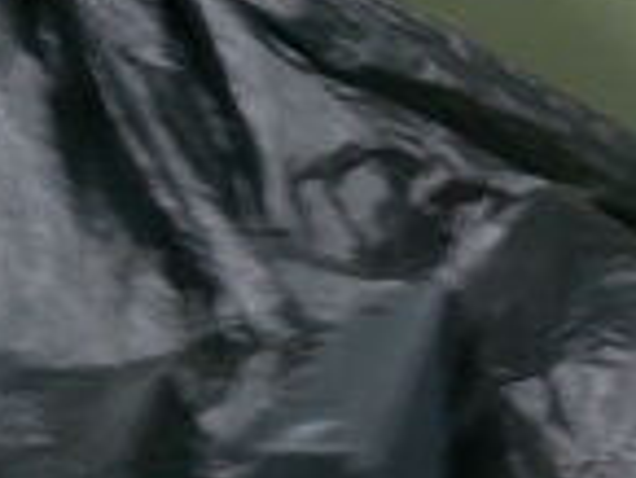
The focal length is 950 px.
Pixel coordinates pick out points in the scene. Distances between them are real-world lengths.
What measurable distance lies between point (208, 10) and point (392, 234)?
0.06 meters

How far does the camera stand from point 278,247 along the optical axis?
153 mm

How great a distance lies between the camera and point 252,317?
0.14 meters

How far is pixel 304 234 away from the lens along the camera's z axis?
153 mm

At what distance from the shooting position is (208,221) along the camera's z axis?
15.6 centimetres

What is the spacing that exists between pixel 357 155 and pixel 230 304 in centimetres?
3.2

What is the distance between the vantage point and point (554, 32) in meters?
0.26

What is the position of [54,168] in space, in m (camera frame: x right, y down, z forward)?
(-0.040, -0.011, 0.167)

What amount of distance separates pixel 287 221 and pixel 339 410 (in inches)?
3.20

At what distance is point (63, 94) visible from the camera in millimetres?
175

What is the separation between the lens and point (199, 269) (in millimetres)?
153

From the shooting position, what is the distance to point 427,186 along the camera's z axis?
0.15 metres

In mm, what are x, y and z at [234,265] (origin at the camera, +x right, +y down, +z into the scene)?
(-12, 4, 152)

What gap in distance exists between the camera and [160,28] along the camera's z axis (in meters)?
0.17

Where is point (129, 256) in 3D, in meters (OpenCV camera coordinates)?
(-0.028, 0.003, 0.157)
